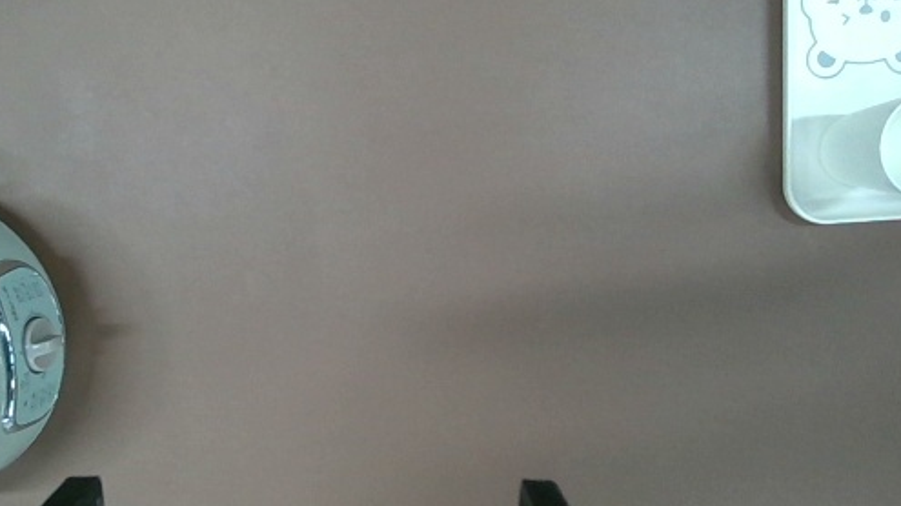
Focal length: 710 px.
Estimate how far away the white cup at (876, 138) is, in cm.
54.5
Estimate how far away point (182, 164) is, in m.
0.58
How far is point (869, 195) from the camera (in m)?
0.57
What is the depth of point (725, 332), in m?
0.59
